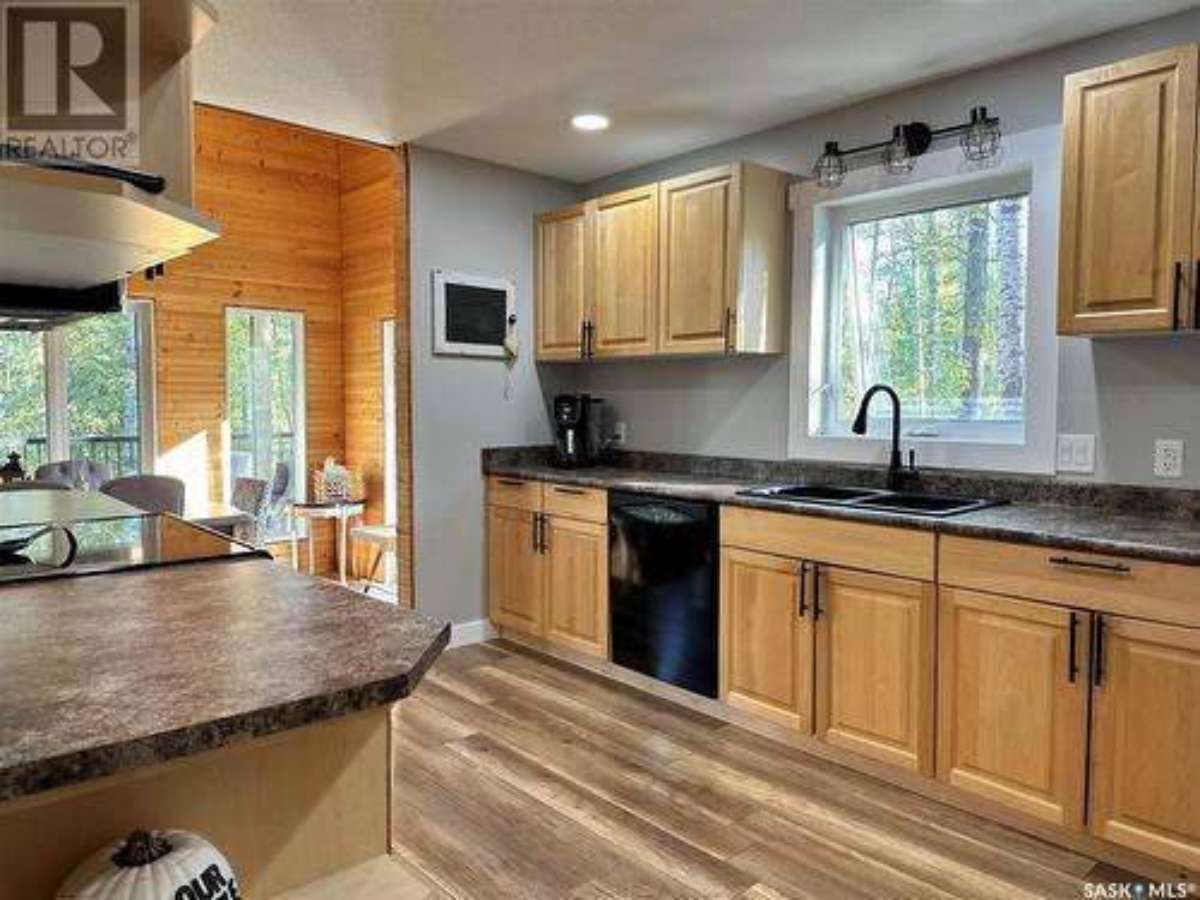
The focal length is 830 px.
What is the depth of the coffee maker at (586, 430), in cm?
421.1
